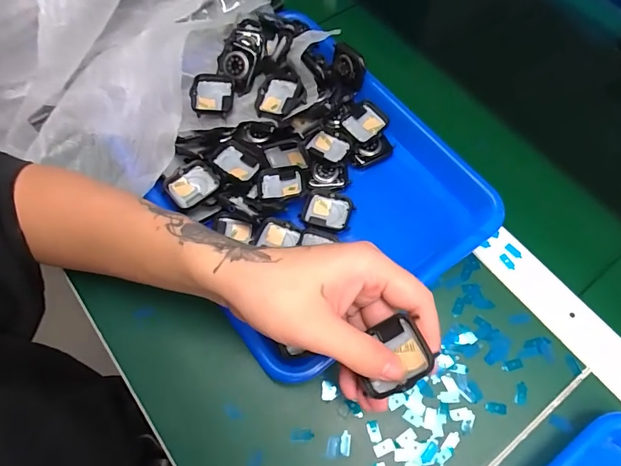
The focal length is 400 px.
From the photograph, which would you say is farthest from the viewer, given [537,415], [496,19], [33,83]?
[496,19]

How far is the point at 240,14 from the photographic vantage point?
16.88 inches

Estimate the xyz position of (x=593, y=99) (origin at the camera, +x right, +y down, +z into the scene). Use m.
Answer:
(0.493, -0.232, 0.689)

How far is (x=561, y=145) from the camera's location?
75.1cm

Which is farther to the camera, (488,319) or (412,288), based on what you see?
(488,319)

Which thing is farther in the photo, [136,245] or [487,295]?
[487,295]

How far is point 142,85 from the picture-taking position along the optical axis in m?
0.384

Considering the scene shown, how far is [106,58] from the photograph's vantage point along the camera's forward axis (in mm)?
404

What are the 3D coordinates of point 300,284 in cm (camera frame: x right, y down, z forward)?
(-0.5, 2.8, 21.6)

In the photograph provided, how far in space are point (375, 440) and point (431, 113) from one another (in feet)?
1.242

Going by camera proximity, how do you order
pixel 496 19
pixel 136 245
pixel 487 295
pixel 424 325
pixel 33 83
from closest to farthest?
1. pixel 424 325
2. pixel 136 245
3. pixel 487 295
4. pixel 33 83
5. pixel 496 19

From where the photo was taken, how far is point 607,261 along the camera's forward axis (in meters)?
0.354

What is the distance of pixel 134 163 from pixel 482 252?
1.071ft

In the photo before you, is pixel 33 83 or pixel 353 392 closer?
pixel 353 392

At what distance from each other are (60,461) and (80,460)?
0.016 m

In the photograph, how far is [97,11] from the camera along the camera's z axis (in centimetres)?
35.7

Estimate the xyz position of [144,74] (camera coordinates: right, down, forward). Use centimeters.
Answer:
(-15.3, -14.5, 38.6)

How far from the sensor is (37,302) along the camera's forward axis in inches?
13.69

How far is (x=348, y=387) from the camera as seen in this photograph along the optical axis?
0.244 m

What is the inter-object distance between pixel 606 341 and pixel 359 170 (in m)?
0.259

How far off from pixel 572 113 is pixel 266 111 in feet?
2.022

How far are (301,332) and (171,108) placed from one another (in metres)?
0.249

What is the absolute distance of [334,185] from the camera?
0.384 meters
